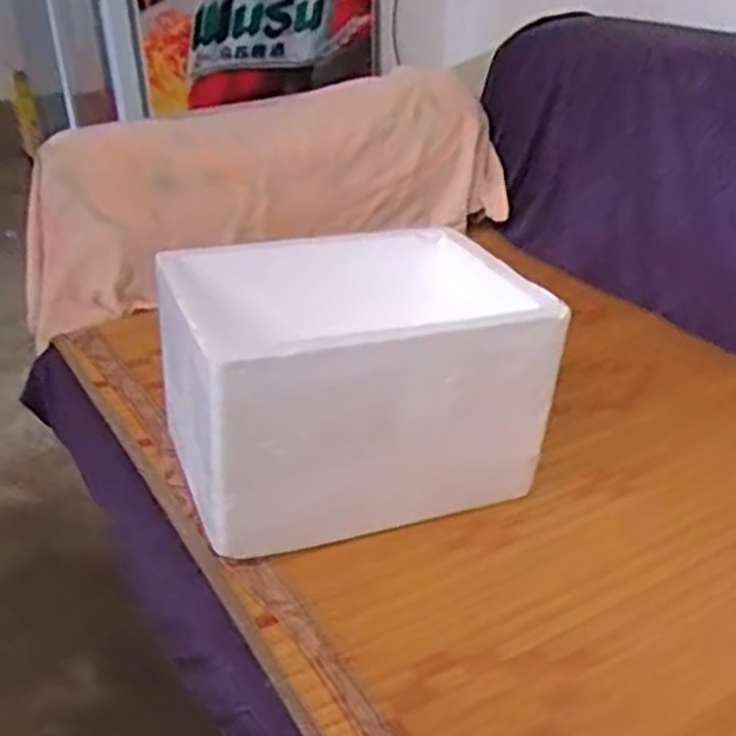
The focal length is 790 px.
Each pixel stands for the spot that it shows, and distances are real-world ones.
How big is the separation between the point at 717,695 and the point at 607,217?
2.649 feet

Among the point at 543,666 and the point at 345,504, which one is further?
the point at 345,504

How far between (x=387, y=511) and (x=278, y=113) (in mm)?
845

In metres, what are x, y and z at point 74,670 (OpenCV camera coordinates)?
(-0.425, 0.439, 1.125)

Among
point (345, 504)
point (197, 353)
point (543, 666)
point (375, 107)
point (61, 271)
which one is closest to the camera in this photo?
point (543, 666)

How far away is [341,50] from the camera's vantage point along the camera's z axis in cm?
171.8

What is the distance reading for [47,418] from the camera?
1.028m

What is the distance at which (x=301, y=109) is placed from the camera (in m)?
1.332

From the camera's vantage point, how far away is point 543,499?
0.777 m

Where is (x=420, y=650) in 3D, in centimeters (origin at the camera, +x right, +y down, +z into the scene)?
(4.1, 21.7, 60.4)

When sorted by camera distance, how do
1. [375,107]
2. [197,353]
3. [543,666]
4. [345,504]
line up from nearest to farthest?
[543,666] < [345,504] < [197,353] < [375,107]

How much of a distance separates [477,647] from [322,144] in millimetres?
940

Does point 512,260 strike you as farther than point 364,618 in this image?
Yes

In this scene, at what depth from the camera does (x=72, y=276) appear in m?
1.246

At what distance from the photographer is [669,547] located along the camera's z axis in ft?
2.370

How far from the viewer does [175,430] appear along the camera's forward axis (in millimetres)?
790

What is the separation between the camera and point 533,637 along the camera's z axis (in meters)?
0.628

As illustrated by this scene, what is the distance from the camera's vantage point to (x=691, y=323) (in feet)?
3.665

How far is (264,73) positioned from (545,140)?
661 millimetres

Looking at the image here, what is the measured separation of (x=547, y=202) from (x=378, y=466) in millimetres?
772

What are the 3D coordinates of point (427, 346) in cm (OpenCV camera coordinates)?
(4.8, -1.7, 63.7)

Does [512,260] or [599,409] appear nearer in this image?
[599,409]

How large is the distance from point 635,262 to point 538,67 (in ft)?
1.251
